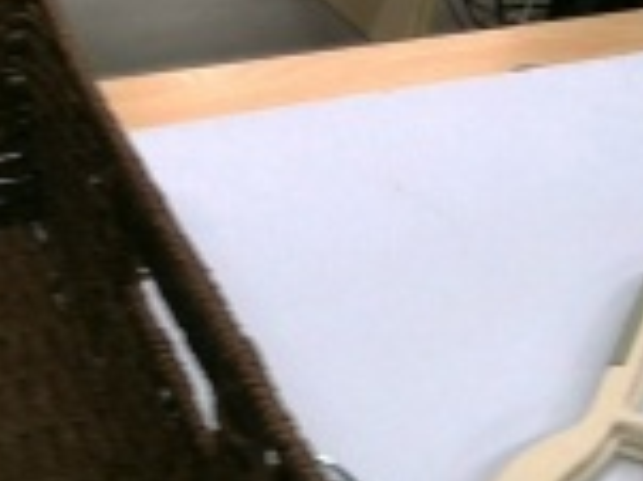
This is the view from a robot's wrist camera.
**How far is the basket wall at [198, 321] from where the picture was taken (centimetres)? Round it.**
The camera is 23 centimetres from the basket wall at [198, 321].

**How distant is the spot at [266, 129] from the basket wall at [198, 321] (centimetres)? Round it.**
Somewhere around 31 centimetres.

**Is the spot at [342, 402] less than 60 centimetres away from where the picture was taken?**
Yes.

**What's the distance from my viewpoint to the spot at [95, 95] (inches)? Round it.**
That's 12 inches.

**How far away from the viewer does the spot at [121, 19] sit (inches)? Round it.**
Its depth is about 77 inches.

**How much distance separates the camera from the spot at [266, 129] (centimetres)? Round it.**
About 53 centimetres from the camera.

